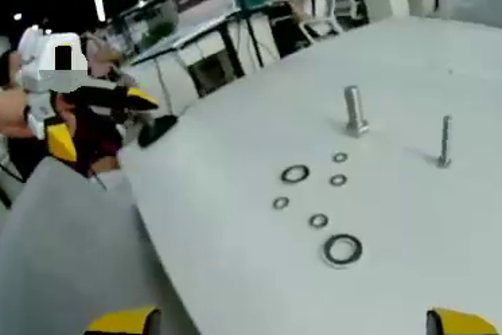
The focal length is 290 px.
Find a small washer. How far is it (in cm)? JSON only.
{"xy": [333, 240], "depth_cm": 25.5}
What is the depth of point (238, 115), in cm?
59.9
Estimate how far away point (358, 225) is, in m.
0.257
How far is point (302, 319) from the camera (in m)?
0.204
